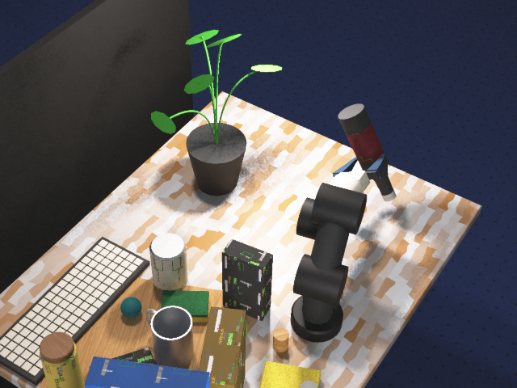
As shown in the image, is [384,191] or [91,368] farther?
[384,191]

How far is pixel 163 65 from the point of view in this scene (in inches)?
87.53

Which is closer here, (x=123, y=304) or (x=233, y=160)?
(x=123, y=304)

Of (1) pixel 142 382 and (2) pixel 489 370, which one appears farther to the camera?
(2) pixel 489 370

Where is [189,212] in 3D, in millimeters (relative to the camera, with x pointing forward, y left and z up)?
(2012, 157, -41)

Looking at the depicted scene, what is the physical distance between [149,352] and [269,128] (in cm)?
72.2

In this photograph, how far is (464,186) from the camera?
3.132 meters

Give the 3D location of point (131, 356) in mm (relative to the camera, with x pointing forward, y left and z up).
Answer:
(1718, 247, -316)

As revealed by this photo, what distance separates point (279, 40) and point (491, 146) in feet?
3.289

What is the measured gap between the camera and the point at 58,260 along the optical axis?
1.904m

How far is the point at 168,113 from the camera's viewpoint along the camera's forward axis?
7.685ft

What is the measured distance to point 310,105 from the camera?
11.232 ft

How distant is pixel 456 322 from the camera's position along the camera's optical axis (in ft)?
8.913

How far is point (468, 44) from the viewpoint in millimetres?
3719

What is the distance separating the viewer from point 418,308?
275.3 cm

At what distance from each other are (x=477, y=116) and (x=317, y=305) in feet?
6.237

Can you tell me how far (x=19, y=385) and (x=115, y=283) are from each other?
282 mm
